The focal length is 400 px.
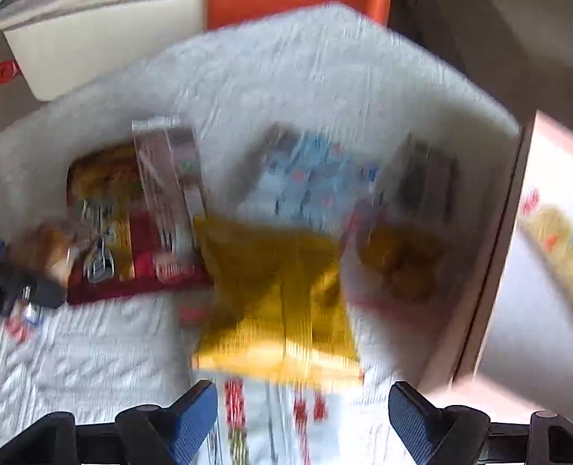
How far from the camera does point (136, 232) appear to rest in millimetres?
239

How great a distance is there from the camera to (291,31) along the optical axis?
37.6cm

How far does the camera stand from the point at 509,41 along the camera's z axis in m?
0.639

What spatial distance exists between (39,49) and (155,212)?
2.568 feet

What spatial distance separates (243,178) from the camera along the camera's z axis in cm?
28.2

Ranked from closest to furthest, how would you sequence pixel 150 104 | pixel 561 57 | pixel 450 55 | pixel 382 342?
pixel 382 342 < pixel 150 104 < pixel 561 57 < pixel 450 55

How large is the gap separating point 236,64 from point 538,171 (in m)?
0.267

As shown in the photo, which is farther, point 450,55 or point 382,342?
point 450,55

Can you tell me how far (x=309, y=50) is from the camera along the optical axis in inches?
14.21

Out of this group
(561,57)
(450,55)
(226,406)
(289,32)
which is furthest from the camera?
(450,55)

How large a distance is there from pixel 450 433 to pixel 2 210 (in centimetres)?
32.4

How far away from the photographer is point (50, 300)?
0.202 meters

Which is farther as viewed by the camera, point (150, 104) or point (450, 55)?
point (450, 55)

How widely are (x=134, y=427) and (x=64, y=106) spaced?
12.87 inches

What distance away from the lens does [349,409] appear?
20.0 cm

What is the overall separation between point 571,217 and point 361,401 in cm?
22.4

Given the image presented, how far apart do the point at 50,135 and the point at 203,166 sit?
14.4 centimetres

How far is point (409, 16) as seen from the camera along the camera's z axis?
1300 mm

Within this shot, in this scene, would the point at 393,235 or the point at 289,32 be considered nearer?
the point at 393,235

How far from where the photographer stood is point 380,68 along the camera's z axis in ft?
1.157

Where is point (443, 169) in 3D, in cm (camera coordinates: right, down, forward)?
(11.7, -5.0, 28.4)

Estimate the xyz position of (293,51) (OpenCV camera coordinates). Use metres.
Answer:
(0.005, -0.174, 0.358)

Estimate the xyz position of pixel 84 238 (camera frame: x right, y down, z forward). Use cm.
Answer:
(-13.0, 0.0, 23.6)
